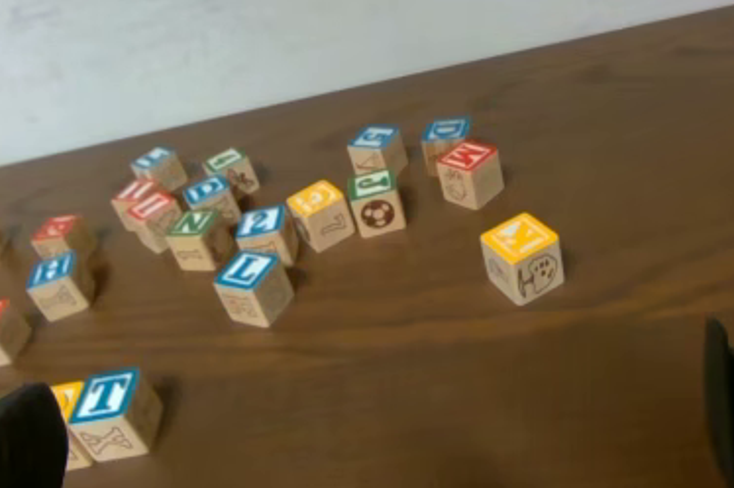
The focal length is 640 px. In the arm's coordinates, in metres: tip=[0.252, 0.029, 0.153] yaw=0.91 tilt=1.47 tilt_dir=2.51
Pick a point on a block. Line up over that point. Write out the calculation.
Block: at (521, 249)
Where the gripper would land: below the image
Gap right in the image ≈ 0.046 m
Gap up in the image ≈ 0.194 m
Image right, in the arm's axes = (cos(yaw), sin(yaw)) = (cos(0.91), sin(0.91)) = (0.614, 0.790)
Image up, in the arm's axes = (-sin(yaw), cos(yaw)) = (-0.790, 0.614)
Move = gap right × image right + gap up × image up = 0.046 × (0.614, 0.790) + 0.194 × (-0.790, 0.614) = (-0.125, 0.155) m
New position = tip + move = (0.252, 0.029) + (-0.125, 0.155) = (0.127, 0.184) m
Length of the move = √((-0.125)² + 0.155²) = 0.199 m
Lined up already (within 0.02 m)? 0.199 ≥ 0.02, so no
